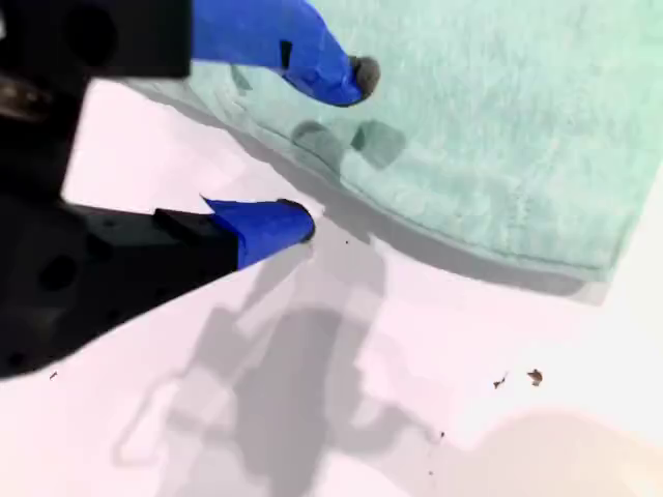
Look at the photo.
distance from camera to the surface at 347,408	123 mm
